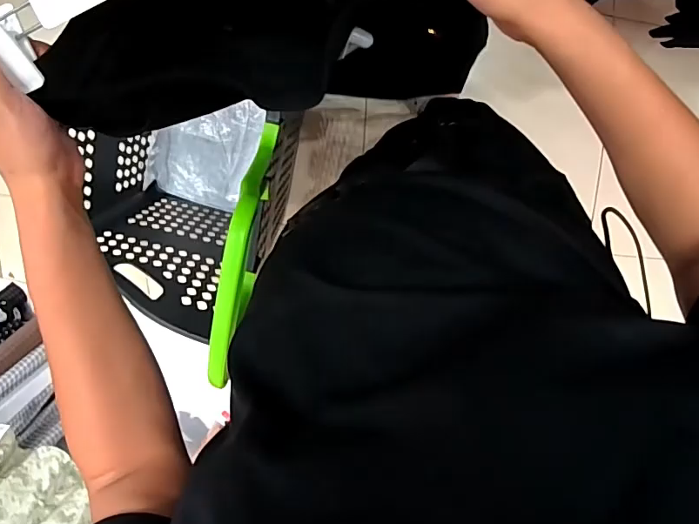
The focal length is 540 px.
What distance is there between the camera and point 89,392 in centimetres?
31.4

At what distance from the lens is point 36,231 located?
0.940 ft

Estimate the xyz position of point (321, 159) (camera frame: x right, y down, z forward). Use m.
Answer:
(-0.068, -0.248, 1.294)

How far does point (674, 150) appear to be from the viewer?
272 mm

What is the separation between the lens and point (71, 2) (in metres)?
0.250

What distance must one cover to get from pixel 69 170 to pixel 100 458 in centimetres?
19.8

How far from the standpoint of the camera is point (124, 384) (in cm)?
33.0

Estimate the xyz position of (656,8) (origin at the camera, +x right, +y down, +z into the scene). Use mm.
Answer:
(711, -549, 969)

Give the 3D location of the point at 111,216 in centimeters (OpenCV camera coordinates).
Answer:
(-51.6, -9.4, 108.6)

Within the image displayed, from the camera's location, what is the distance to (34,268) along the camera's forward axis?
0.975 ft

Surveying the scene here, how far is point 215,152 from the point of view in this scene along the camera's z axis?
122.9cm

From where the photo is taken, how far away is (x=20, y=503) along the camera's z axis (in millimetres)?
809

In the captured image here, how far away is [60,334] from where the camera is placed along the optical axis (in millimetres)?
307
